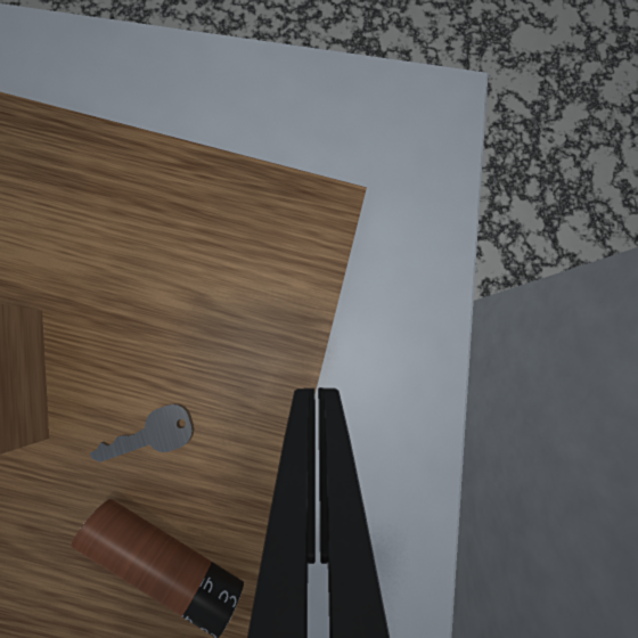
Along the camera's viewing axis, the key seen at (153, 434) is 13.8 cm out.
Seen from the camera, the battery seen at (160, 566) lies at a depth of 12.0 cm.
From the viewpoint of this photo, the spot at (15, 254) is 14.8 cm away.
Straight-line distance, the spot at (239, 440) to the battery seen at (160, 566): 5.1 cm.
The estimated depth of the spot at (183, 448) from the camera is 14.1 cm.
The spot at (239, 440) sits 14.2 cm from the camera.
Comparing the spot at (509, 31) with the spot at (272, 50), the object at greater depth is the spot at (509, 31).
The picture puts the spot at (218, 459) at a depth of 14.1 cm.
